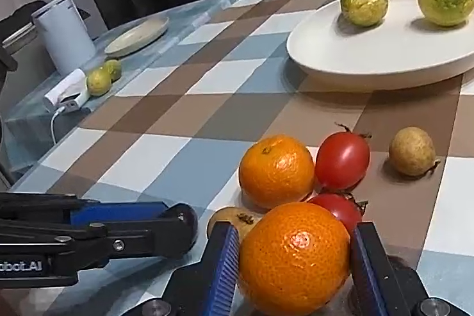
Prompt: Dragging the cream plate near (x=138, y=38) to the left in the image: toward the centre or away from the centre?
Options: away from the centre | toward the centre
Response: away from the centre

Prompt: Does the red tomato near (x=344, y=154) miss out on being the less distant of it and the orange near (x=294, y=257) from the lens?
Options: no | yes
Response: yes

Prompt: Which side of the image is free of the red tomato near (x=344, y=154), left or right?
Options: right | left
Response: left

